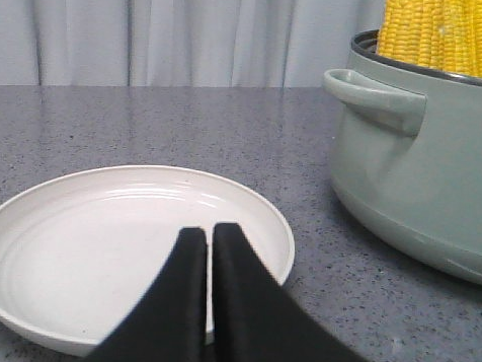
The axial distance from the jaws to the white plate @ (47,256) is 17 cm.
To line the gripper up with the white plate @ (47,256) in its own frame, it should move 10 cm left and 12 cm down.
